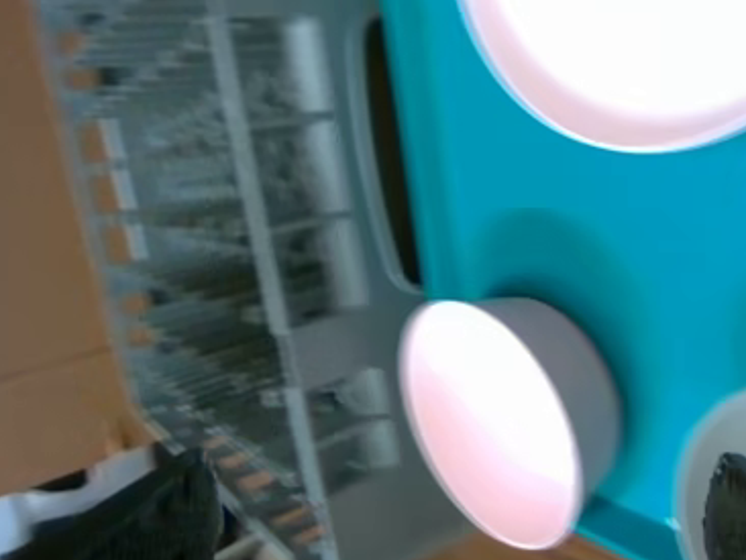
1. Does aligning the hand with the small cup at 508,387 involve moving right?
yep
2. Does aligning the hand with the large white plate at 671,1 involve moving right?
yep
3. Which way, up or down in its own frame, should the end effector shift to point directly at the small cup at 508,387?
Down.
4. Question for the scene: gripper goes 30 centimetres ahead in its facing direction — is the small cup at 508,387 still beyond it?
nope
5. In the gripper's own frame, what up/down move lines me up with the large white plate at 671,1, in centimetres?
5.3 centimetres up.
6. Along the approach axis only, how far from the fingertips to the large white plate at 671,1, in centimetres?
Roughly 17.9 centimetres.
